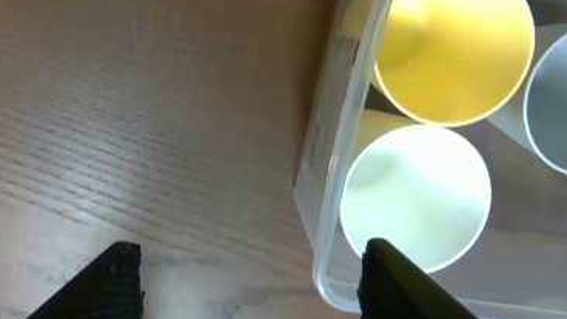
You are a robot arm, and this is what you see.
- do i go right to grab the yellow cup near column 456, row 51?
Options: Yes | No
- Yes
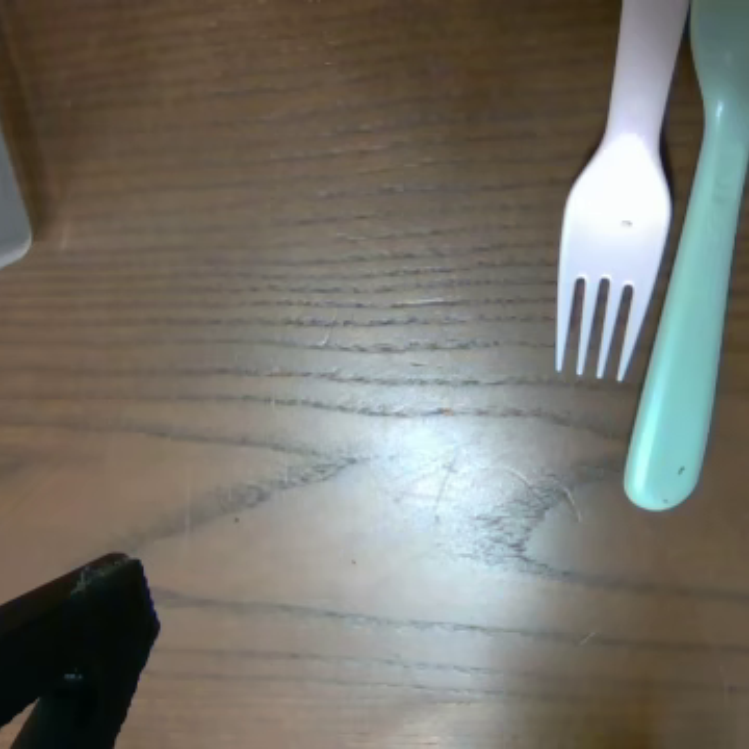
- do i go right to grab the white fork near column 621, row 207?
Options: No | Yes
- Yes
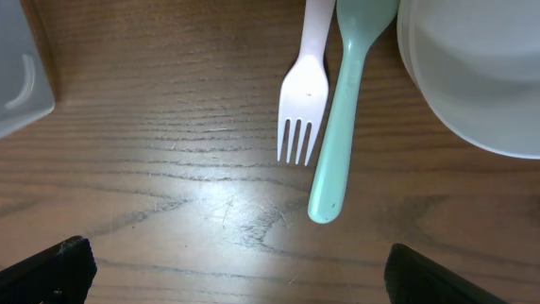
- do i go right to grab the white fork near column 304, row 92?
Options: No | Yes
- Yes
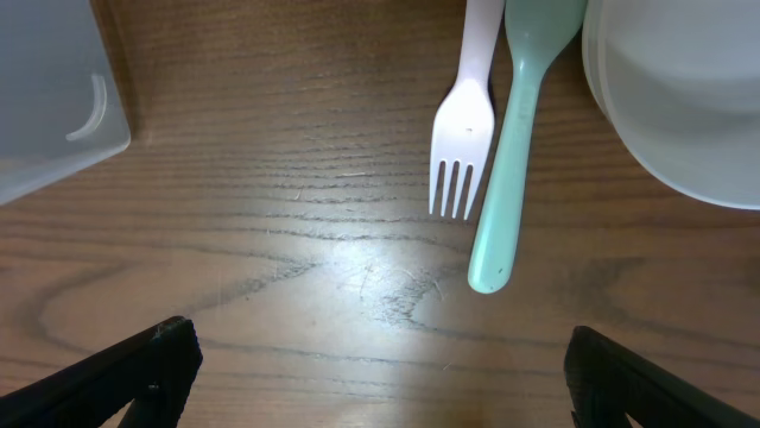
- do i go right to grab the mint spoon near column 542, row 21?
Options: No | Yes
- Yes
